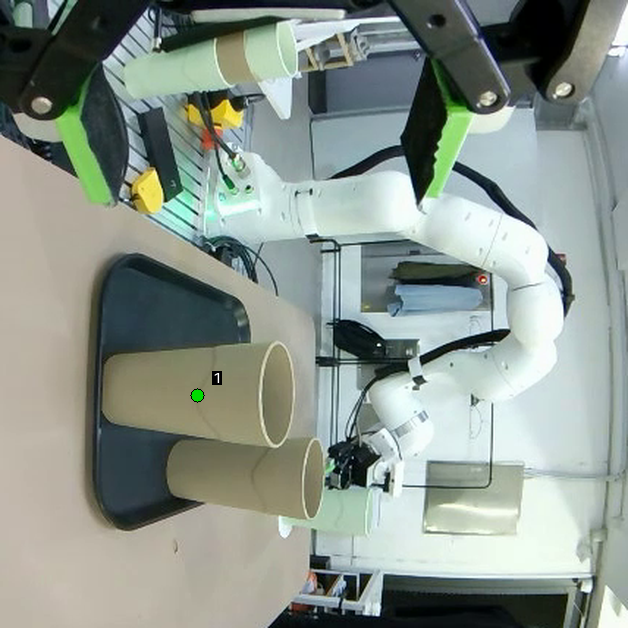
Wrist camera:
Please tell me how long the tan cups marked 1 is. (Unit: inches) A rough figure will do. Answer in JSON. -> {"result_in": 7}
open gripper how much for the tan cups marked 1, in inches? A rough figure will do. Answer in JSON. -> {"result_in": 3}
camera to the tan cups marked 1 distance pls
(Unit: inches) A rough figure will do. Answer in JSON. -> {"result_in": 16}
